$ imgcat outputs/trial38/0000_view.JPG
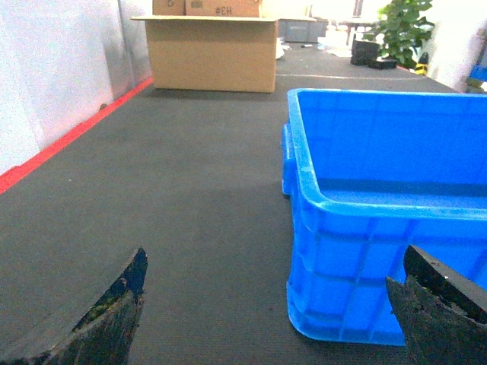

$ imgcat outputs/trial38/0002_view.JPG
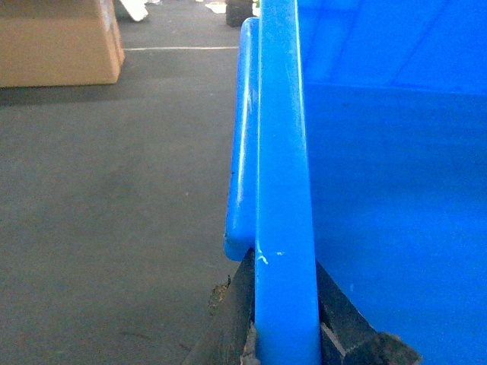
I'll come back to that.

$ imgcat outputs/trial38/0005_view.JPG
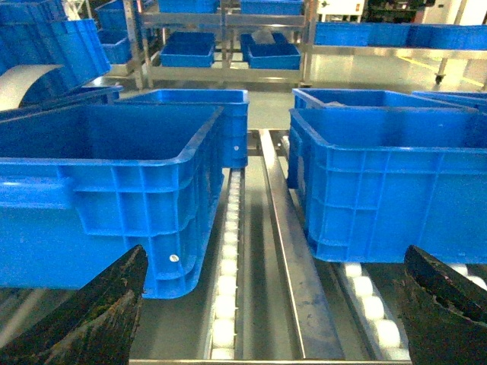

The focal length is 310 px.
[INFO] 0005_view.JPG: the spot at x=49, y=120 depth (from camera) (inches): 21.8
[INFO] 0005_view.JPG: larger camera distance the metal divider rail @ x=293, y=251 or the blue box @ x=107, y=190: metal divider rail
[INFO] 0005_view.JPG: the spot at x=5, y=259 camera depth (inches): 12.9
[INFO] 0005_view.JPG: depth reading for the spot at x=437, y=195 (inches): 14.9
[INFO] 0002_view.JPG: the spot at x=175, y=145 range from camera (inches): 26.3
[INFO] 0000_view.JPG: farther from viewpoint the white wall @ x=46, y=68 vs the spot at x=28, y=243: white wall @ x=46, y=68
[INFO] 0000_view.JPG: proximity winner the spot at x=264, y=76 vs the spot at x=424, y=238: spot at x=424, y=238
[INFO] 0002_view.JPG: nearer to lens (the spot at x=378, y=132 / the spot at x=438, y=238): spot at x=438, y=238
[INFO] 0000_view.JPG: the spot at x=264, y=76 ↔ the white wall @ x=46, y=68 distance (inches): 26.3
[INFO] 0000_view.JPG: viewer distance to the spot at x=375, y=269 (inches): 9.8
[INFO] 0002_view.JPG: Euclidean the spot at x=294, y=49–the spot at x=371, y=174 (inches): 7.5
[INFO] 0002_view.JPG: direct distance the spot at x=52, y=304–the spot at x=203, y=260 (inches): 7.5
